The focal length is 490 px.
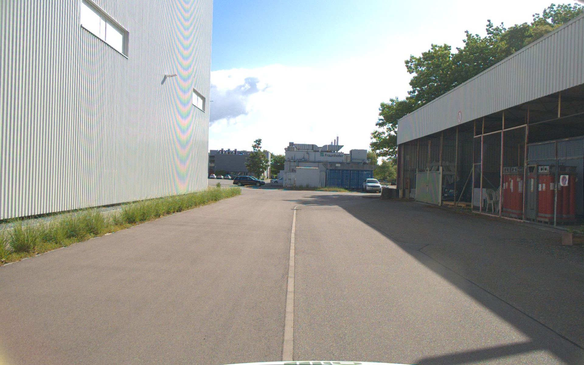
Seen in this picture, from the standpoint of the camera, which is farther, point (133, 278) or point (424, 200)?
point (424, 200)

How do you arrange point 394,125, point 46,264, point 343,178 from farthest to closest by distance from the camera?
point 343,178, point 394,125, point 46,264

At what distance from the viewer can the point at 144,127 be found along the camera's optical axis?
21626 mm

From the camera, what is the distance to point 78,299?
18.9ft

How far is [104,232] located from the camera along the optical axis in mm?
11024

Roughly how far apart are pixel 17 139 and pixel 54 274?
634 centimetres

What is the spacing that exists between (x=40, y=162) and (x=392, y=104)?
129 feet

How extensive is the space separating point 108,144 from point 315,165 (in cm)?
5464

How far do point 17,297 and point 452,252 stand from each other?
7.79m

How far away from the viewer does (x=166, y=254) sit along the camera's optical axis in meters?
9.13

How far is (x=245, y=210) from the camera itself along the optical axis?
71.3 ft

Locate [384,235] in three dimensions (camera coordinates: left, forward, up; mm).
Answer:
(-2266, 12775, -1399)

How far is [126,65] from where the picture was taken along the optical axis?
19.3 meters

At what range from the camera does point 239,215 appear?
61.9 feet

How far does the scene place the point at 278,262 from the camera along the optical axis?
8921 millimetres

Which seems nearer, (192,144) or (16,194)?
(16,194)

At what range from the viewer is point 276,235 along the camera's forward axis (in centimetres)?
1276

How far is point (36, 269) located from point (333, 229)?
8.83m

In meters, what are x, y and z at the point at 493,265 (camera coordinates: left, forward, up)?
(-3.45, 8.62, -1.44)

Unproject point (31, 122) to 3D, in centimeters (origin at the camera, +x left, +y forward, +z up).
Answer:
(675, 1251, 138)

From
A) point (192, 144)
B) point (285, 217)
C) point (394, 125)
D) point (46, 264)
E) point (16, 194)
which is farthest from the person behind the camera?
point (394, 125)

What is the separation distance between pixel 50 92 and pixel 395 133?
109 feet

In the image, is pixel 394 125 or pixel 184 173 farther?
pixel 394 125
